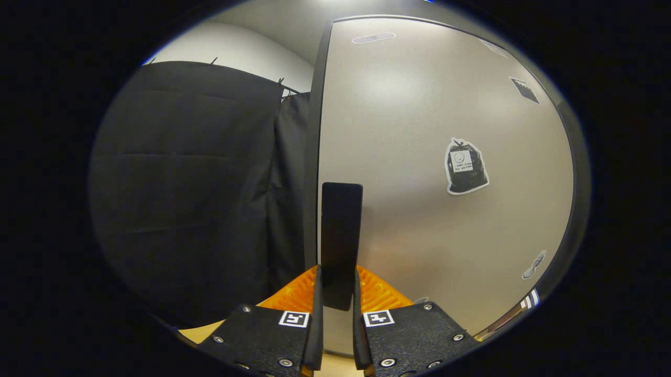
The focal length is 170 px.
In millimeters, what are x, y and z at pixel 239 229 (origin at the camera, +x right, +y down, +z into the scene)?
(-451, 194, 668)

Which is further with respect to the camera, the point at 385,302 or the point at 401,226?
the point at 401,226

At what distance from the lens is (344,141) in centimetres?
16.0

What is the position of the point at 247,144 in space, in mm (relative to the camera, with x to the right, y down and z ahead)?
(-431, -262, 698)

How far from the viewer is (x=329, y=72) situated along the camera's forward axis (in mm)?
158

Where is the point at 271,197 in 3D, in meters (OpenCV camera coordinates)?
(-0.312, 0.026, 0.760)

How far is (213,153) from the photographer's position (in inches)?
22.18

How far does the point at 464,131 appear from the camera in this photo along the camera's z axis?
0.370 feet

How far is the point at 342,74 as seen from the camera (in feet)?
0.499

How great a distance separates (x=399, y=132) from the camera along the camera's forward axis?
0.455 ft

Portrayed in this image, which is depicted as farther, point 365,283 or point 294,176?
point 294,176

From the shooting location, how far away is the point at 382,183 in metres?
0.150

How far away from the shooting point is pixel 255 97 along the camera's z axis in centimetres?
68.0

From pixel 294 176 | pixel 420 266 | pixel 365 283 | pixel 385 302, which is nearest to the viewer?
pixel 385 302

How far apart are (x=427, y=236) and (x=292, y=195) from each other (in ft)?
2.086

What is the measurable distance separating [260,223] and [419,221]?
0.760 meters

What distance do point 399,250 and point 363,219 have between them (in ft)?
0.170

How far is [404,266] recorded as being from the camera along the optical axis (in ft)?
0.486

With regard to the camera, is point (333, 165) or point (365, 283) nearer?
point (365, 283)

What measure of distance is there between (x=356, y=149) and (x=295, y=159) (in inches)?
23.22

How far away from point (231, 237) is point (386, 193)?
0.752m

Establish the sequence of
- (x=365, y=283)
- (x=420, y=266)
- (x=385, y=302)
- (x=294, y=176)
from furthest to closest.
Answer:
(x=294, y=176) > (x=420, y=266) > (x=365, y=283) > (x=385, y=302)

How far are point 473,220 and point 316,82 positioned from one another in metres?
0.249
